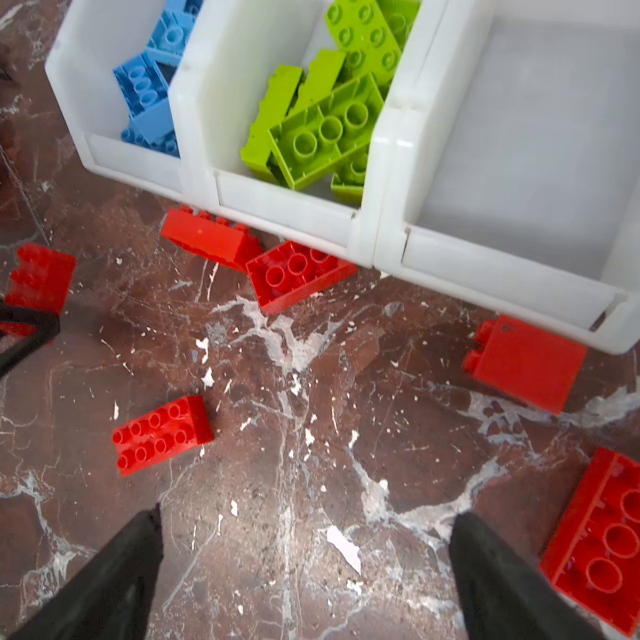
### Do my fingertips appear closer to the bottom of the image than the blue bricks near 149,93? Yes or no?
yes

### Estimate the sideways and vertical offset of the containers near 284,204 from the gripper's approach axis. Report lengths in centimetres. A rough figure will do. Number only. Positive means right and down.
(-1, -5)

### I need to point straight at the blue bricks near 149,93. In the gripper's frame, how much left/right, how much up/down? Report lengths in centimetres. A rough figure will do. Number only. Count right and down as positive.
(-10, -11)

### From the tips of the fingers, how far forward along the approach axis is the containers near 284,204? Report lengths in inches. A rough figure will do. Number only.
6

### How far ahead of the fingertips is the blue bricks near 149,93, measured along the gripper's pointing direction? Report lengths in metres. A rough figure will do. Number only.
0.23

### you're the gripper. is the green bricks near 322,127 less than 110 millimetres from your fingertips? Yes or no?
no

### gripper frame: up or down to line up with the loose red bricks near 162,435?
down

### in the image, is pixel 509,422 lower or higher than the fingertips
higher

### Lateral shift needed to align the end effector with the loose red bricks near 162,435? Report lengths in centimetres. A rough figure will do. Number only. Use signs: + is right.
-9

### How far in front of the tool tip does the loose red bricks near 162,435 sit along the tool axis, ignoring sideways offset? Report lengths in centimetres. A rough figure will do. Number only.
12

